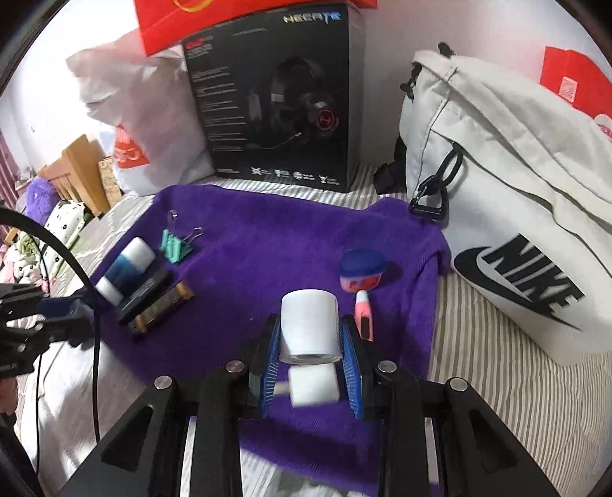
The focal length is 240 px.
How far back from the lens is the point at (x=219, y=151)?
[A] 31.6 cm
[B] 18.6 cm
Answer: [A]
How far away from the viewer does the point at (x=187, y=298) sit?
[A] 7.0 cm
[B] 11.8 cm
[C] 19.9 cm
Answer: [C]
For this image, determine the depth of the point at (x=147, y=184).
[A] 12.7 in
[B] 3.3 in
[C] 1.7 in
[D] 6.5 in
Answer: [A]
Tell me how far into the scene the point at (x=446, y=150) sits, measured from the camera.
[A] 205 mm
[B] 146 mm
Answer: [B]
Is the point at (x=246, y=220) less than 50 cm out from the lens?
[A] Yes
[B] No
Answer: [A]
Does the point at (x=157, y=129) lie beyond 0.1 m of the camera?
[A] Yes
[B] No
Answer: [A]
